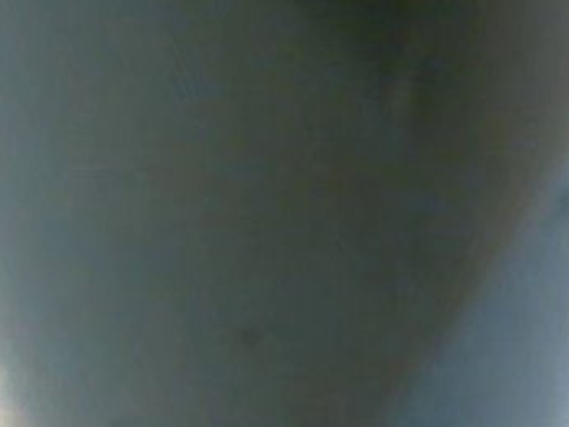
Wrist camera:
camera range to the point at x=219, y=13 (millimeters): 50
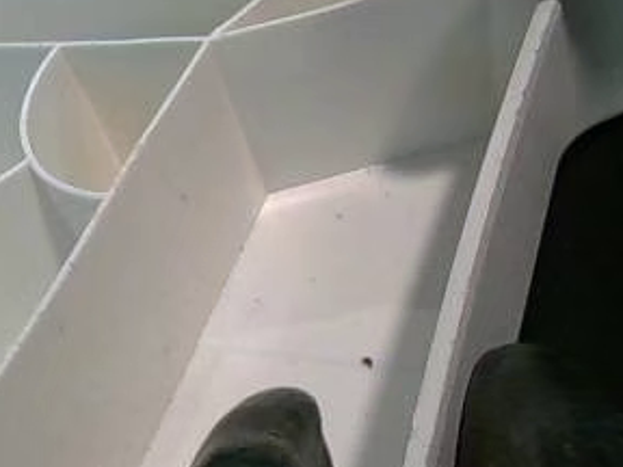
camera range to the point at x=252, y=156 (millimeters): 181
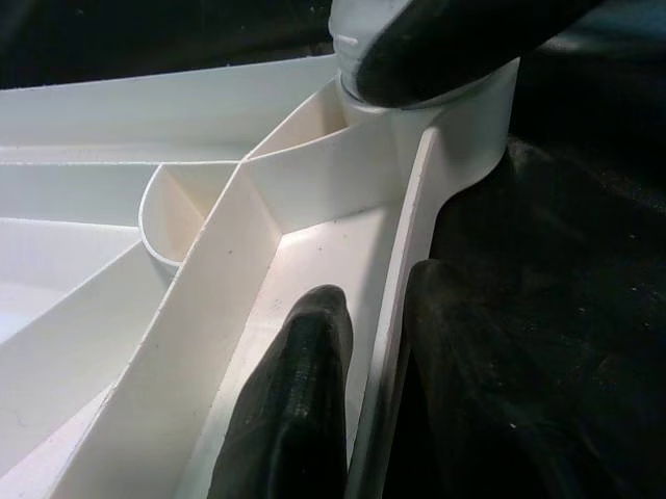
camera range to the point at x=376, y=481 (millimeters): 75
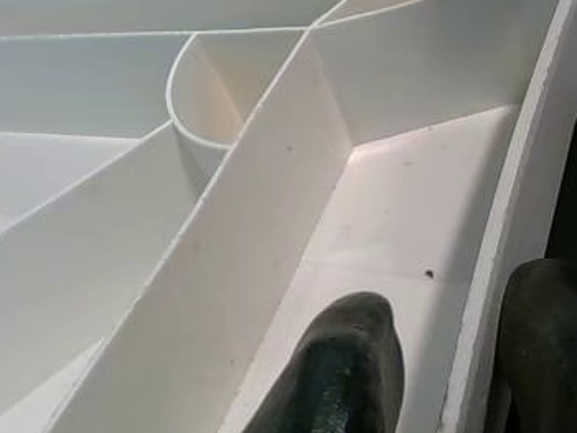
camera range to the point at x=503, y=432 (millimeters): 93
